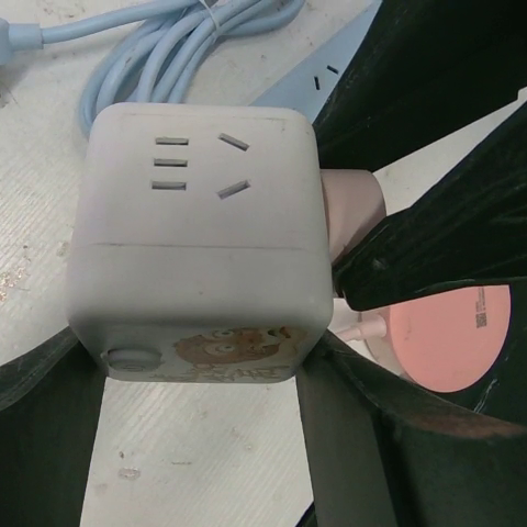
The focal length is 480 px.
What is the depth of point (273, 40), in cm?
28.9
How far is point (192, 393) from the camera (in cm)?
27.3
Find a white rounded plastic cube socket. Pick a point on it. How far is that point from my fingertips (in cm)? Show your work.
Where the fingertips would meet: at (200, 323), depth: about 14.9 cm
White rounded plastic cube socket: at (201, 275), depth: about 9.3 cm
Ahead = object depth - fingertip depth = 9.3 - 14.9 = -5.6 cm
Right of the fingertips: about 0.2 cm
Down from the fingertips: about -1.6 cm
Straight-line distance = sqrt(ahead^2 + right^2 + down^2) = sqrt((-5.6)^2 + 0.2^2 + (-1.6)^2) = 5.8 cm
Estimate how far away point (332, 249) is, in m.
0.114
